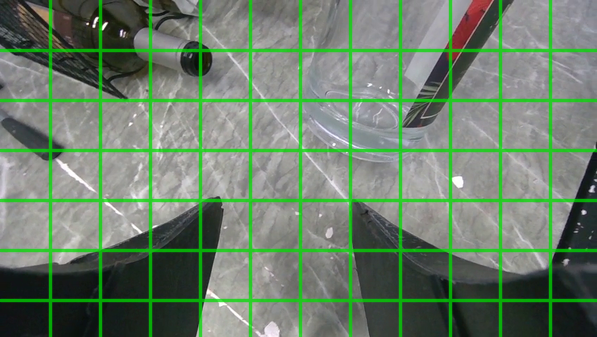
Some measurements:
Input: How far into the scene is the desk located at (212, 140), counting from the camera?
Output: approximately 282 mm
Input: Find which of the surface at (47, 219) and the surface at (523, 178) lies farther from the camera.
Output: the surface at (47, 219)
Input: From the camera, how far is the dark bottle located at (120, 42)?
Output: approximately 275 mm
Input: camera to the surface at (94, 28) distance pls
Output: approximately 273 mm
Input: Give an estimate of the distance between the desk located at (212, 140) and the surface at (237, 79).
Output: approximately 75 mm
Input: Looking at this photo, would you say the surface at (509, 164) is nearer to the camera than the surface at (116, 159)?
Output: yep
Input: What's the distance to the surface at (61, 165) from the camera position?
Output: approximately 293 mm
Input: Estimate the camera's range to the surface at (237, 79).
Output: approximately 312 mm
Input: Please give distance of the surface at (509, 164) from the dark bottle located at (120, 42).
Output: approximately 347 mm
